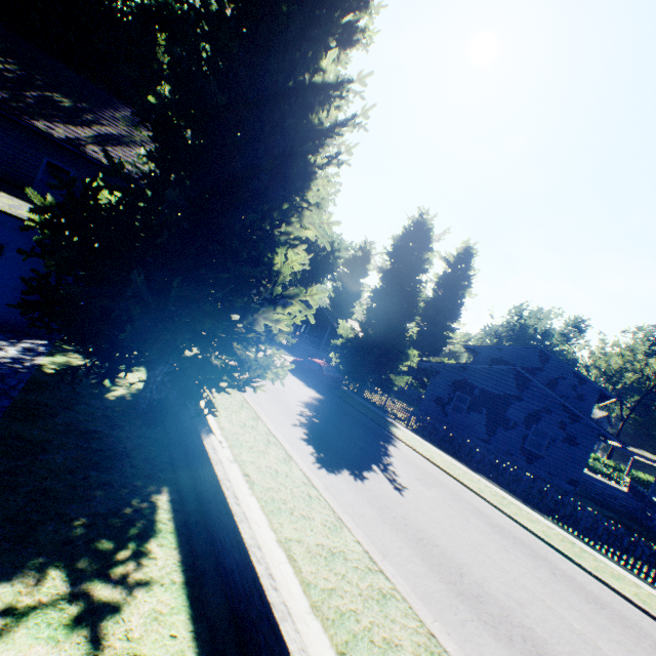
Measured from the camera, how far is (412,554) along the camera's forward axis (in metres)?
7.39

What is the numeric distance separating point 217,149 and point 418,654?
1009cm

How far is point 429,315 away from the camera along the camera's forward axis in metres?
49.5

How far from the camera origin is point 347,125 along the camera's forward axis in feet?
30.9

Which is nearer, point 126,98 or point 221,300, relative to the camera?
point 221,300

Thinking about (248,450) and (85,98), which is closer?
(248,450)

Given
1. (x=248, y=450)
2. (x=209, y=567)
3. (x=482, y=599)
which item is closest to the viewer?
(x=209, y=567)

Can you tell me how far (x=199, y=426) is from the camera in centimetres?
738

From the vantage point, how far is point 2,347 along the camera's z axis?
9016mm

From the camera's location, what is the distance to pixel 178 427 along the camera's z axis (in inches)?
333

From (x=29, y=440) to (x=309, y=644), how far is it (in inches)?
232

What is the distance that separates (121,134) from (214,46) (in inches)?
514

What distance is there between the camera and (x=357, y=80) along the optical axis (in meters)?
8.69

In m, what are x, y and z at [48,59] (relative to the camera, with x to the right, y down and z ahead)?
(-14.10, -13.53, 16.56)

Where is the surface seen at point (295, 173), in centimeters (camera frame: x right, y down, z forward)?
(-80, -384, 816)

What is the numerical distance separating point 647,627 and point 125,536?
12759 millimetres

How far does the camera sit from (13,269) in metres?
10.3

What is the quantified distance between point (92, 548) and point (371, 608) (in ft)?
13.7

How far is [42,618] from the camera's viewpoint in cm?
339

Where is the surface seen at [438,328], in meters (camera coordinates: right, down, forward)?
(16.88, 0.08, 50.25)

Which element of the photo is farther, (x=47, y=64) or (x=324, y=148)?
(x=47, y=64)

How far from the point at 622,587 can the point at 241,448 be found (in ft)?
40.9

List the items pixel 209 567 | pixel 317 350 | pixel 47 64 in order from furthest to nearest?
1. pixel 317 350
2. pixel 47 64
3. pixel 209 567
